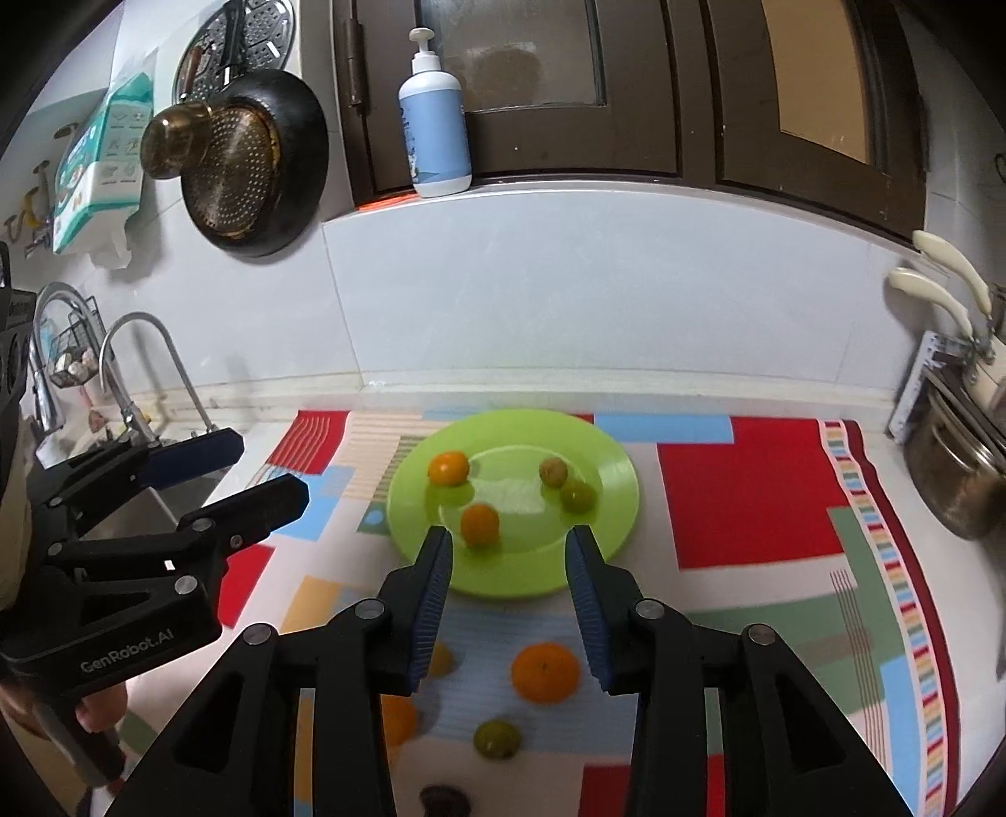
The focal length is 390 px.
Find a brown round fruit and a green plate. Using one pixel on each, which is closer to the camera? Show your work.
Brown round fruit: at (553, 472), depth ≈ 33.4 cm
Green plate: at (504, 446), depth ≈ 39.0 cm
Comparison: 33.4 < 39.0
Closer to the camera: brown round fruit
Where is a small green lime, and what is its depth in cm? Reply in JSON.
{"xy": [497, 738], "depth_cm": 16.6}
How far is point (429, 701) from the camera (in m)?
0.205
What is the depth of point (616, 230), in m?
0.305
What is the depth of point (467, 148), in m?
0.297
